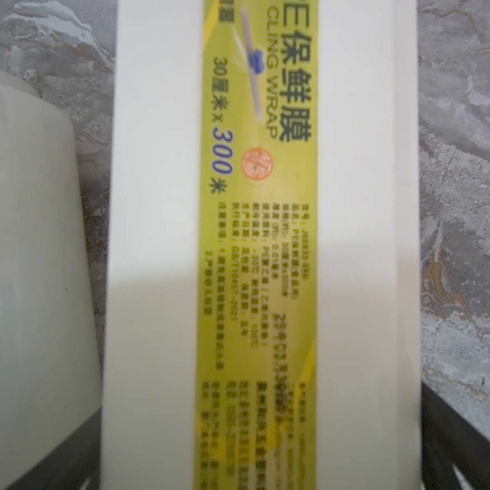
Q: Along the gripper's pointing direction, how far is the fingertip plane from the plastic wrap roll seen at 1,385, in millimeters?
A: 17 millimeters.
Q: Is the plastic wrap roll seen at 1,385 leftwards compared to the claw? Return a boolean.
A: True
